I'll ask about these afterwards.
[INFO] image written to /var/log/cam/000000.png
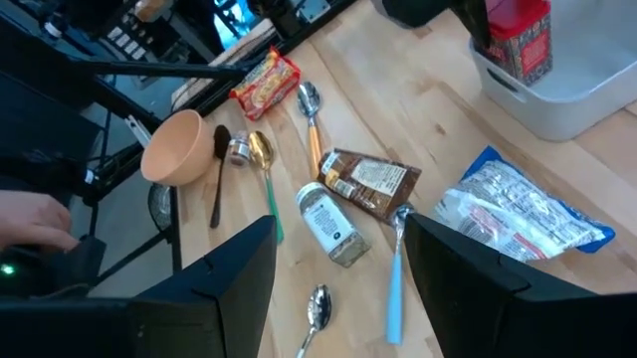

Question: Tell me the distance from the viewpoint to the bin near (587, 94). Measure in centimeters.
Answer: That's 27.7 centimeters.

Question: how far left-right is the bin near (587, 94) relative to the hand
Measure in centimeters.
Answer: From here, 22.4 centimeters right.

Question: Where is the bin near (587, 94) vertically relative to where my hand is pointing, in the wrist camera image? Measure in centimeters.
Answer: Offset is 2.4 centimeters up.

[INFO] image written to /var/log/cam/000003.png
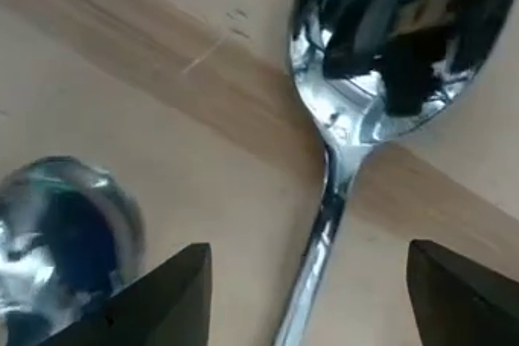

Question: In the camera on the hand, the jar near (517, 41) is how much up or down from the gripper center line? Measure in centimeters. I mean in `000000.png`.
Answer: 6.9 centimeters up in the wrist view.

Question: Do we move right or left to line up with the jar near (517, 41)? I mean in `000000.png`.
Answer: Right, I think.

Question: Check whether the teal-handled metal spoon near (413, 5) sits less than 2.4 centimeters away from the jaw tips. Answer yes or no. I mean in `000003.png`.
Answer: no

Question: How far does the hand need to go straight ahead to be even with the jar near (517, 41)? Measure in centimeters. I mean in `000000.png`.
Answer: 22.2 centimeters from the fingertips.

